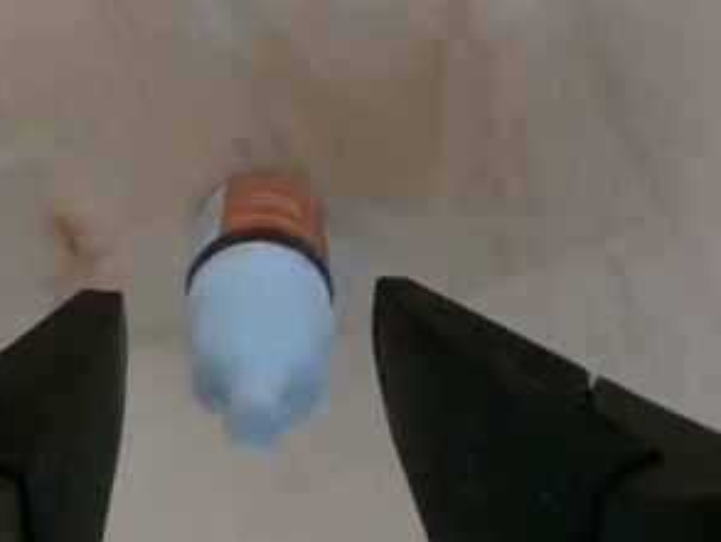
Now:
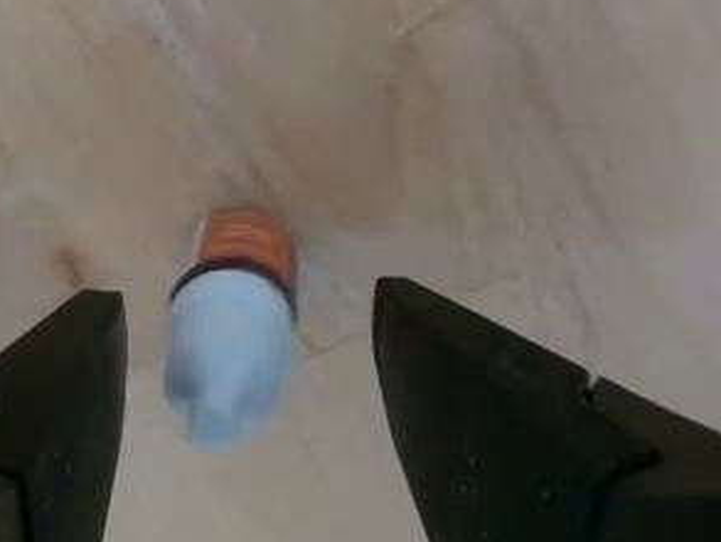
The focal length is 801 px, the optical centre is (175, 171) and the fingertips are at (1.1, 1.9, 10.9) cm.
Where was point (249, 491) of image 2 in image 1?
[260, 483]
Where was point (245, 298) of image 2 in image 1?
[277, 273]
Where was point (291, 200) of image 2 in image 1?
[319, 170]
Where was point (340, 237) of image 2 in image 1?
[372, 212]
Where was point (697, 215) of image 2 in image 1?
out of view
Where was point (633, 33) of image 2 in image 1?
out of view
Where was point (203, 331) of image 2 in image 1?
[231, 309]
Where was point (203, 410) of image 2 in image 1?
[235, 397]
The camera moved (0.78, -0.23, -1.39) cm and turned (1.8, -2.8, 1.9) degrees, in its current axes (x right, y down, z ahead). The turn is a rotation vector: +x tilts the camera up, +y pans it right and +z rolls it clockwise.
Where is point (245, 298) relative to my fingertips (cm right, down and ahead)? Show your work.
Same point in image 1: (277, 273)
Lens distortion: small
Without the rotation = (277, 273) rotated by (-1.8, 2.8, -1.9) degrees = (321, 295)
Parallax in x = 321 - 245 = 76 px
Pixels from centre = 321 - 175 = 146 px
Depth = (focal length × move right - pixels from centre × move ahead) / parallax = (801 × 0.78 - 146 × (-1.39)) / 76 = (624.78 - (-202.94)) / 76 = 827.72 / 76 = 10.9 cm
Right of the camera = (x - centre x) × depth / focal length = (245 - 175) × 10.9 / 801 = 1.0 cm
Down from the camera = (y - centre y) × depth / focal length = (298 - 171) × 10.9 / 801 = 1.7 cm
From the fingertips = (right, down, depth) - fingertips = (1.0, 1.7, 10.9) - (1.1, 1.9, 10.9) = (-0.1, -0.2, 0.0) cm
Between the fingers? yes
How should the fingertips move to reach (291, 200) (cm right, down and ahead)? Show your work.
Same point in image 1: (319, 170)
Lens distortion: small
Without the rotation = (319, 170) rotated by (-1.8, 2.8, -1.9) degrees = (360, 190)
Parallax in x = 360 - 291 = 69 px
Pixels from centre = 360 - 175 = 185 px
Depth = (focal length × move right - pixels from centre × move ahead) / parallax = (801 × 0.78 - 185 × (-1.39)) / 69 = (624.78 - (-257.15)) / 69 = 881.93 / 69 = 12.8 cm
Right of the camera = (x - centre x) × depth / focal length = (291 - 175) × 12.8 / 801 = 1.9 cm
Down from the camera = (y - centre y) × depth / focal length = (200 - 171) × 12.8 / 801 = 0.5 cm
From the fingertips = (right, down, depth) - fingertips = (1.9, 0.5, 12.8) - (1.1, 1.9, 10.9) = (0.8, -1.4, 1.9) cm
Between the fingers? no
